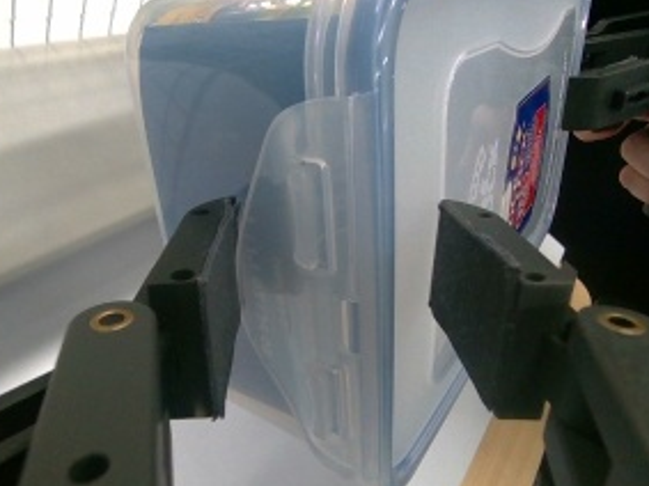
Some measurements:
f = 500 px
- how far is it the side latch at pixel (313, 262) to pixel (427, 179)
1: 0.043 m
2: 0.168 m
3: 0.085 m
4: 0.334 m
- 1
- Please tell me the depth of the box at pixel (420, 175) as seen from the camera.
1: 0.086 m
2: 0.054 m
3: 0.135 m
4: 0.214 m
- 3
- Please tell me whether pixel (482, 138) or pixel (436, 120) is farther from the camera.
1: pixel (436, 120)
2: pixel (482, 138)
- 2
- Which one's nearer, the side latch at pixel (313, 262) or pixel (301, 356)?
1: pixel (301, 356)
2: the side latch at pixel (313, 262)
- 2
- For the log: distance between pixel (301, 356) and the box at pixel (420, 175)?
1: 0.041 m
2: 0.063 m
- 2
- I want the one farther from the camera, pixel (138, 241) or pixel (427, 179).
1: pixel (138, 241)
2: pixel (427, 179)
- 1
